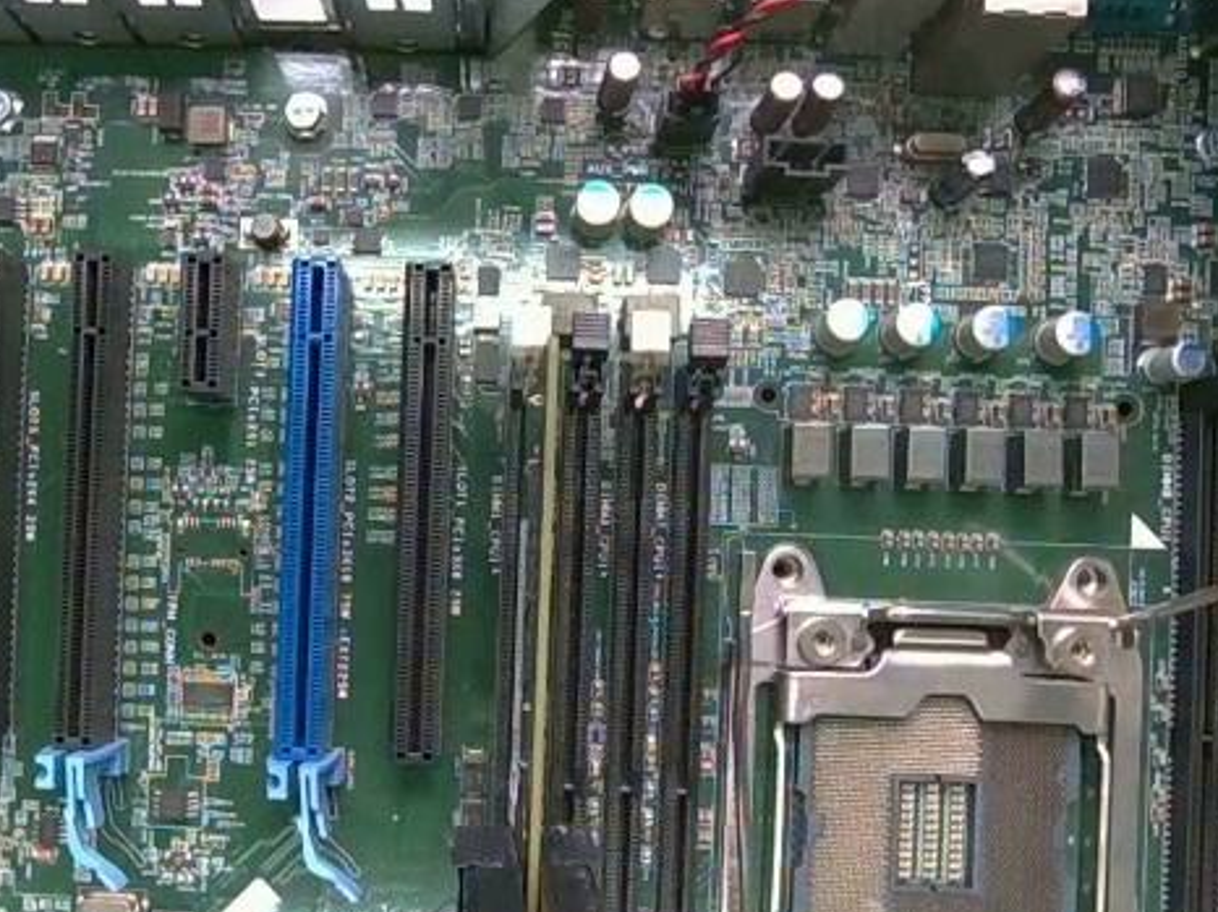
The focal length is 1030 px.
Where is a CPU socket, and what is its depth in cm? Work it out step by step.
Position in the image: (955, 793)
Edge pixels: (761, 795), (1143, 795)
Span in the image = 1143 - 761 = 382 px
True span ≈ 7.0 cm
Distance = focal length * true span / span in the image = 1030 * 7.0 / 382 = 18.9 cm
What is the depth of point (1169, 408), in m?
0.190
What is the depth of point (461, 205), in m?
0.193
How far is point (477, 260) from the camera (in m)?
0.193
